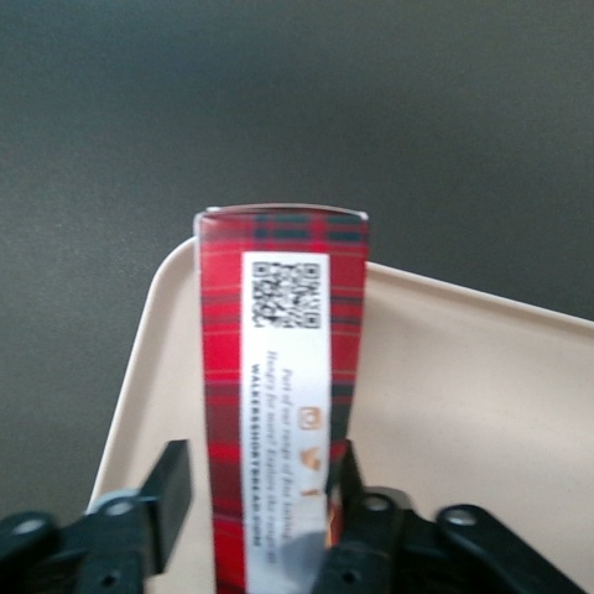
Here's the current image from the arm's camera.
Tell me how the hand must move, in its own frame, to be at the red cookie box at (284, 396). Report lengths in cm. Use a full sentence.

The TCP reaches the red cookie box at (284, 396) after a tool-frame translation of 1.0 cm to the right, 3.9 cm up and 4.7 cm back.

